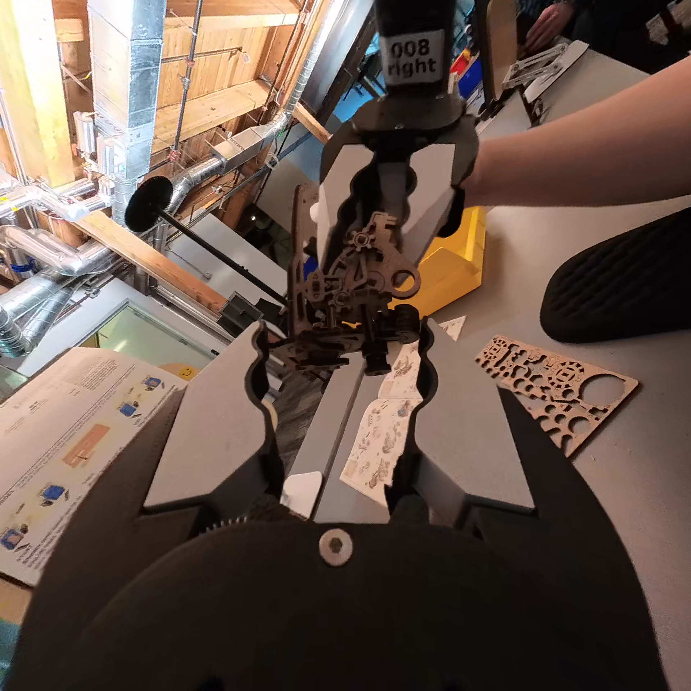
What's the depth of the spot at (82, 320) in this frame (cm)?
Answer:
343.4 centimetres
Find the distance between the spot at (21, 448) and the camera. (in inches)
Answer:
15.6 inches
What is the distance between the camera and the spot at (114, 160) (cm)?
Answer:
251.3 centimetres
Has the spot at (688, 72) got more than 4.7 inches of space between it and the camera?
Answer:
yep
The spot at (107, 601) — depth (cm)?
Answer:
4.7 centimetres
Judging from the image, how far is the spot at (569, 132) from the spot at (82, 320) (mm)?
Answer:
4594 millimetres
